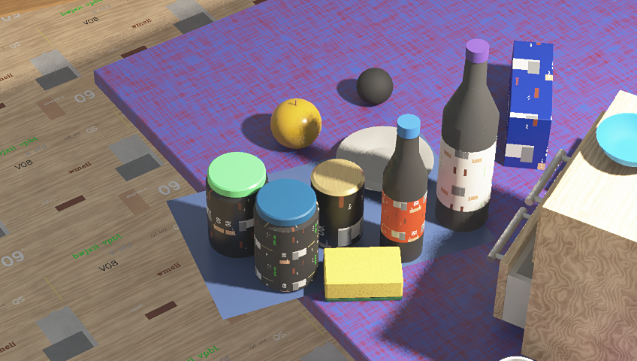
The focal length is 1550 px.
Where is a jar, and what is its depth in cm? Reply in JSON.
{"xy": [233, 202], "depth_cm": 206.5}
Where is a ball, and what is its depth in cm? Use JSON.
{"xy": [374, 86], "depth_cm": 234.9}
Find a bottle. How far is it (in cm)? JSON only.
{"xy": [405, 192], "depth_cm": 205.0}
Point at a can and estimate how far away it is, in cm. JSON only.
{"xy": [339, 202], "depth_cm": 209.2}
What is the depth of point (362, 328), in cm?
205.2
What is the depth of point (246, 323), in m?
2.936
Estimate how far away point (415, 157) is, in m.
2.032
